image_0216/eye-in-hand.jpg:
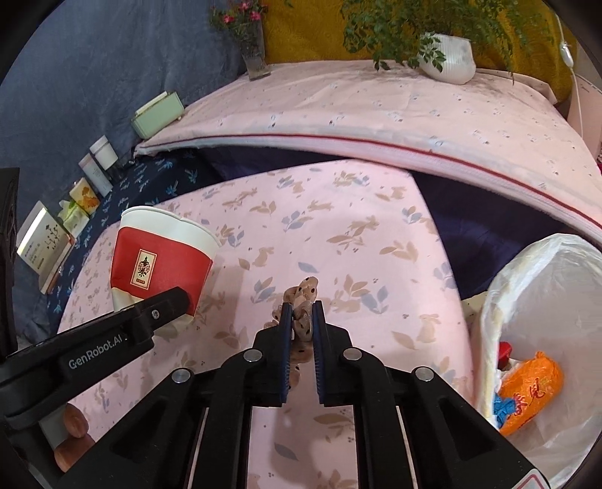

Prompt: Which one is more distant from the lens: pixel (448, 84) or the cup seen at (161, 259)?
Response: Pixel (448, 84).

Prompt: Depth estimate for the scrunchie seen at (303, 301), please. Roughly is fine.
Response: 13 cm.

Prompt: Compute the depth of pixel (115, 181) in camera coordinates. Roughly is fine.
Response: 68 cm.

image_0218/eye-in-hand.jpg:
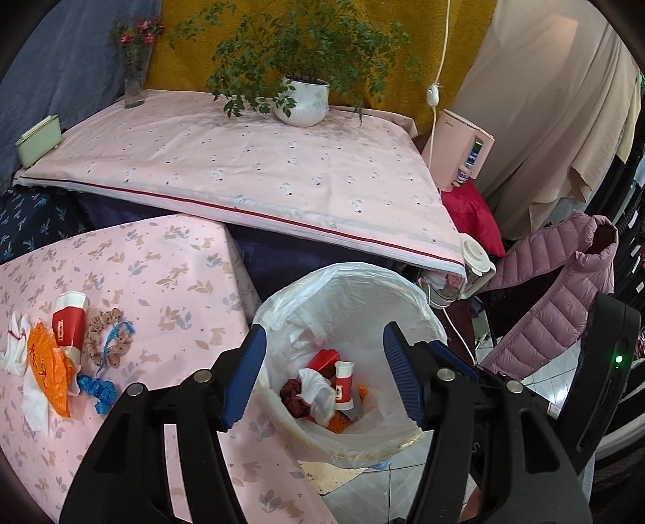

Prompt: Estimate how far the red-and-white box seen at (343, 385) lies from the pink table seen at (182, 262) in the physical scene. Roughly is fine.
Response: 35 cm.

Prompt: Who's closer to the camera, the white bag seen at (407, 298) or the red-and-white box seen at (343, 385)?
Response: The white bag.

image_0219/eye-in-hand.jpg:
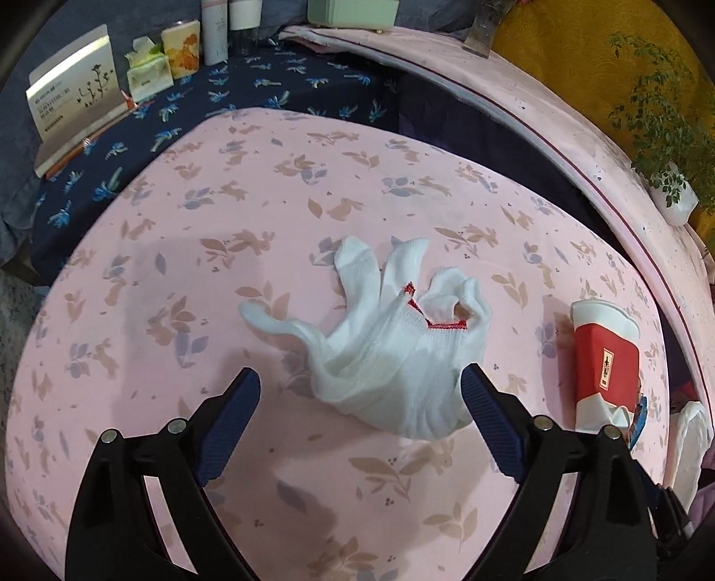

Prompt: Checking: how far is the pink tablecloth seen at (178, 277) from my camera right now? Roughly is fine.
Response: 15 cm.

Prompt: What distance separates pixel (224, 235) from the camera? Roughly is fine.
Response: 17 cm.

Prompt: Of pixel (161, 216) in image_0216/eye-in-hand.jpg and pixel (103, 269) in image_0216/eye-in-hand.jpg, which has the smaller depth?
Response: Pixel (161, 216) in image_0216/eye-in-hand.jpg.

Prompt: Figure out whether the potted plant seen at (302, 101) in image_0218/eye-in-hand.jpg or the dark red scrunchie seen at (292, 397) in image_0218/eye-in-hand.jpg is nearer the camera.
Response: The dark red scrunchie.

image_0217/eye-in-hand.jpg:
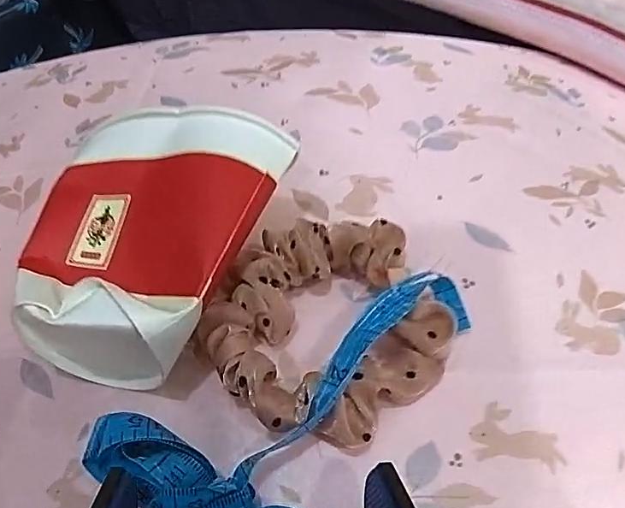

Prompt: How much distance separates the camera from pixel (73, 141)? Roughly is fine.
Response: 24 cm.

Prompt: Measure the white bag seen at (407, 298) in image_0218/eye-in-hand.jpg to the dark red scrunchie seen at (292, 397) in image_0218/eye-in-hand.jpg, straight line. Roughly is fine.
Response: 26 cm.

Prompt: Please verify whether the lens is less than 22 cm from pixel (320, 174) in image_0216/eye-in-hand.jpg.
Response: Nope.

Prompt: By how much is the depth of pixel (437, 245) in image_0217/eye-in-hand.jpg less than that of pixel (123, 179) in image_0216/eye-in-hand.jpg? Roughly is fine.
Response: 48 cm.

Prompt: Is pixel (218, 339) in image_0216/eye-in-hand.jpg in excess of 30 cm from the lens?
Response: Nope.

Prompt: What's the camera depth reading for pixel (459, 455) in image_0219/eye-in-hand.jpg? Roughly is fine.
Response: 12 cm.

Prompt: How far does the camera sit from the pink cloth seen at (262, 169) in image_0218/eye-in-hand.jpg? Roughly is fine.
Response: 44 cm.

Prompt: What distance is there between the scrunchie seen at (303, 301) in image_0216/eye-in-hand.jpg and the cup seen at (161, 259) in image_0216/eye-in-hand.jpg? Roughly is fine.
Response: 10 cm.

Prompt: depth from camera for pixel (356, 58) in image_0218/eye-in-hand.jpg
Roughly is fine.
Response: 53 cm.

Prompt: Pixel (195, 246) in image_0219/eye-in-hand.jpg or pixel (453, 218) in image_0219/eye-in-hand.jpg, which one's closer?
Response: Pixel (195, 246) in image_0219/eye-in-hand.jpg.

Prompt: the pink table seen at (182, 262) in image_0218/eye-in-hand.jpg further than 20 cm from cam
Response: Yep.

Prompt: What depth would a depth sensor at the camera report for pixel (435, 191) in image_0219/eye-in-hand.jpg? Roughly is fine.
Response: 21 cm.

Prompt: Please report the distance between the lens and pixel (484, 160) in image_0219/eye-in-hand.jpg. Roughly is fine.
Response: 48 cm.

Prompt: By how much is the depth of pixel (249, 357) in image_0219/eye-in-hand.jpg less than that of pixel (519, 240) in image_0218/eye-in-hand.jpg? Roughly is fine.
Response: 66 cm.

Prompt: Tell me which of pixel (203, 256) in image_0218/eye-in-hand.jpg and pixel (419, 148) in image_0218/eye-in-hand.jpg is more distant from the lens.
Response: Pixel (419, 148) in image_0218/eye-in-hand.jpg.

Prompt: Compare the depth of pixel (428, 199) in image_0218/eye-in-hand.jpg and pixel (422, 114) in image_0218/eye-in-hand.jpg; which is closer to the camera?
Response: Pixel (428, 199) in image_0218/eye-in-hand.jpg.

